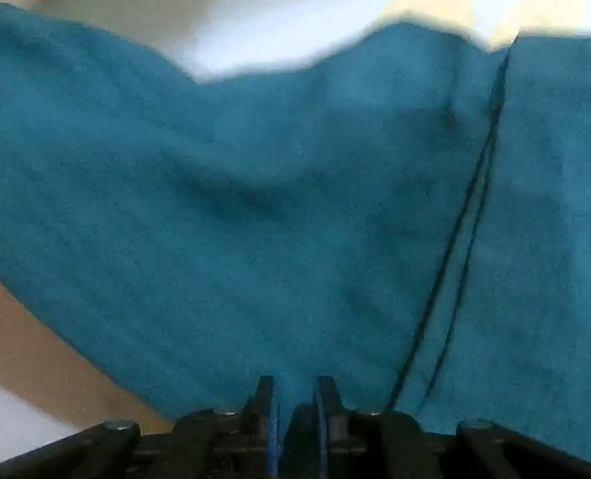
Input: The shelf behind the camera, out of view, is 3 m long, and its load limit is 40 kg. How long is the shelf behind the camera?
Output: 3 m
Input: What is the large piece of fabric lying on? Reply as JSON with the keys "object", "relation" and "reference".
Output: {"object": "fabric", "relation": "on", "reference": "brown and white surface"}
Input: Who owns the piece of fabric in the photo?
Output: Can't tell from the photo.
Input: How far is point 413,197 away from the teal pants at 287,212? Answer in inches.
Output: 1.8
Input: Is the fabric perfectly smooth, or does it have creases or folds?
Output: It has creases or folds, including long dark lines on the right side.
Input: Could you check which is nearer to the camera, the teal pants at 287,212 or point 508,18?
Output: teal pants at 287,212
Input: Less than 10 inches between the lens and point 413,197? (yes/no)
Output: Yes.
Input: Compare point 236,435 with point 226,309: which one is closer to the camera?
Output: point 236,435
